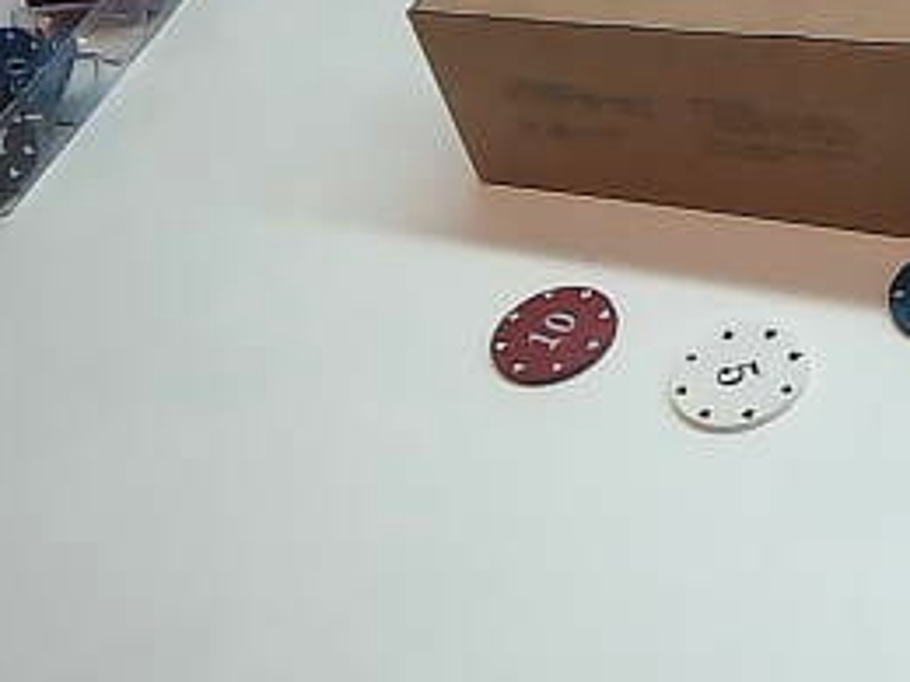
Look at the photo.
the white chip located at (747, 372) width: 1.5 inches
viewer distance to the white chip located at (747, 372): 16.9 inches
